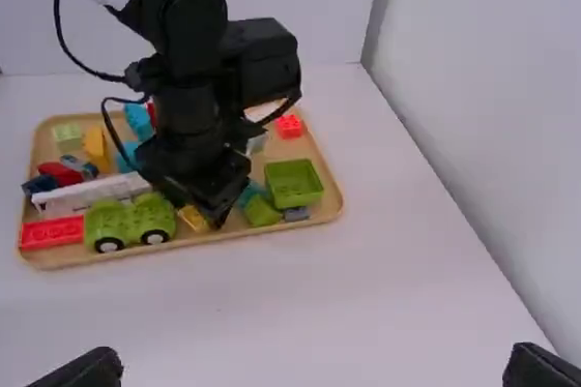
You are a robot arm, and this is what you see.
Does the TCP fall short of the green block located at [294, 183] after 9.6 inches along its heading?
yes
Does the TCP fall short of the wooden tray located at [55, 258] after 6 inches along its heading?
yes
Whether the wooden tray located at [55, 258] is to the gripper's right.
no
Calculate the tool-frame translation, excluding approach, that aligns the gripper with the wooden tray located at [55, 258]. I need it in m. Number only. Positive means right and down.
[-0.283, 0.157]
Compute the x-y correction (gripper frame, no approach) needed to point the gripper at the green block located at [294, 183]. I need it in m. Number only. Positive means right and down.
[-0.025, 0.110]
